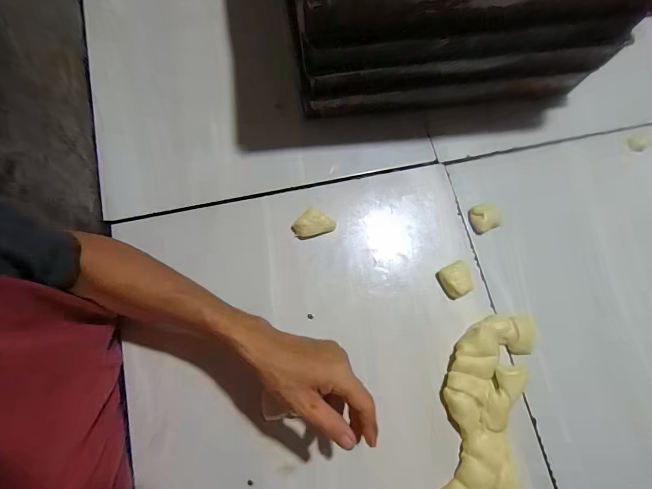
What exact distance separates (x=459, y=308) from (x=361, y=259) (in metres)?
0.150

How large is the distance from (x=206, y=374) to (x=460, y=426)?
1.088 feet

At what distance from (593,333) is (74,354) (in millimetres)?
811

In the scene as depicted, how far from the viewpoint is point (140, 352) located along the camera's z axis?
42.9cm

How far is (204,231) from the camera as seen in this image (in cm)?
48.6

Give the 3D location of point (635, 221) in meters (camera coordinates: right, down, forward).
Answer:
(0.543, -0.040, 0.590)

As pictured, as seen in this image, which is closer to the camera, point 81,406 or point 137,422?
point 81,406

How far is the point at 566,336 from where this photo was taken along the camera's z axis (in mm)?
656

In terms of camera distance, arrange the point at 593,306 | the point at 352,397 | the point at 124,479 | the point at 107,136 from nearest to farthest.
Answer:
the point at 352,397, the point at 124,479, the point at 107,136, the point at 593,306

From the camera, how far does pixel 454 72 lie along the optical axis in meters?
0.471

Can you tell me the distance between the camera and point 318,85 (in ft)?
1.512

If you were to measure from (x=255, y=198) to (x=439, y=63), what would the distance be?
31.1cm

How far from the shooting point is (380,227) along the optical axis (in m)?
0.498

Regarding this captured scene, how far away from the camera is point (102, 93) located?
0.498 m

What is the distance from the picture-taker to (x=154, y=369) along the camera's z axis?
0.427m

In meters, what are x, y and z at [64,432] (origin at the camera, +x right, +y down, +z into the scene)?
(-0.234, 0.168, 0.302)

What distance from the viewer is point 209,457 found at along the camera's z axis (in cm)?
40.1

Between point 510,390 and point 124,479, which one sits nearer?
point 124,479

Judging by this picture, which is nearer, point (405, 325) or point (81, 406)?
point (81, 406)

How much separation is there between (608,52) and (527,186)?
223 millimetres

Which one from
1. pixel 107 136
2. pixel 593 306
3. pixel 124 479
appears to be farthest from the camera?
pixel 593 306

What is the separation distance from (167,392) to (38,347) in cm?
17.2

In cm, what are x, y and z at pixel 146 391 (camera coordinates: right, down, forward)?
(-22.2, 18.2, 41.7)
